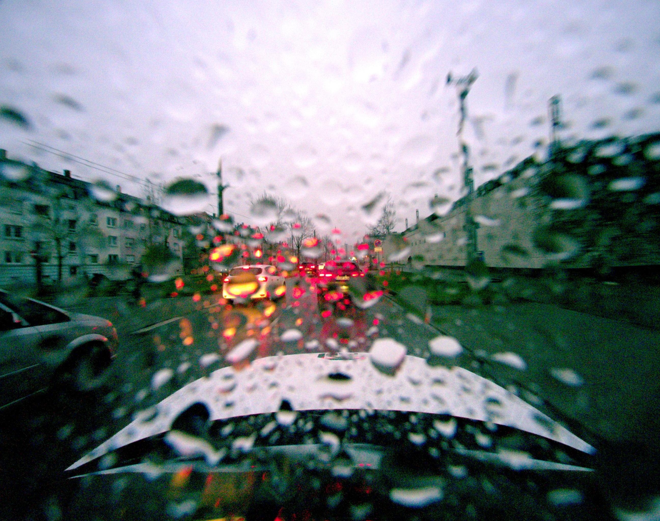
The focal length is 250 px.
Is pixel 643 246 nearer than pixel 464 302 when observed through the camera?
No

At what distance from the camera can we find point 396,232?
63.1 ft

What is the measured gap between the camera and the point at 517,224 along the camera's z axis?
15.0 metres

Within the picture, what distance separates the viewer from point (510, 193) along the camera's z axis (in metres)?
15.5

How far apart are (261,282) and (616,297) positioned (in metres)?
10.5

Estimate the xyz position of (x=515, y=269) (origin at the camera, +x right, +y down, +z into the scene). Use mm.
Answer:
(11250, 625, 15377)

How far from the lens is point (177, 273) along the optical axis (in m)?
56.1

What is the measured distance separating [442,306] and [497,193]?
13.7m

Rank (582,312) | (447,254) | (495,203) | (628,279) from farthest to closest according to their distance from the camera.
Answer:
(447,254), (495,203), (628,279), (582,312)

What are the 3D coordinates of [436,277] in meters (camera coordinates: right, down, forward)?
(5.94, 1.07, 14.44)

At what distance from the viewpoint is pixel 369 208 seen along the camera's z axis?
19435 millimetres

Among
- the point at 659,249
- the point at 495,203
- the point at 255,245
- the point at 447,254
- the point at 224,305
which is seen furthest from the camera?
the point at 255,245

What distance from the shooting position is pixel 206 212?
56.4 feet

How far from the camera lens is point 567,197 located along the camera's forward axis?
12.1m

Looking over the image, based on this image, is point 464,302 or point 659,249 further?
point 659,249

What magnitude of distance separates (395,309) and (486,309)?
241 centimetres

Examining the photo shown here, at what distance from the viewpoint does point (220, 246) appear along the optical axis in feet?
58.6

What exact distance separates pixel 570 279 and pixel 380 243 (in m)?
11.2

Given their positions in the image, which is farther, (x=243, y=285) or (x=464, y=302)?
(x=243, y=285)

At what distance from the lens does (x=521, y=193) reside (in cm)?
1448

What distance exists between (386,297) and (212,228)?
13.6 metres

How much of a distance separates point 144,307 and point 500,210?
2107 cm

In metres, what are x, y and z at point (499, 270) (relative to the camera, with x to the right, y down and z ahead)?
(11.35, 0.76, 16.97)
